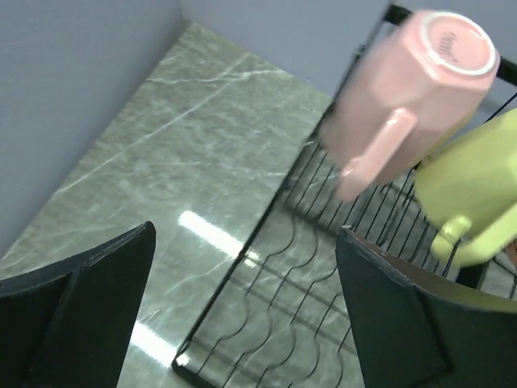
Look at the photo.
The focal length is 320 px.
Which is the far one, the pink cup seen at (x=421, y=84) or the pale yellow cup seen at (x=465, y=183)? the pale yellow cup
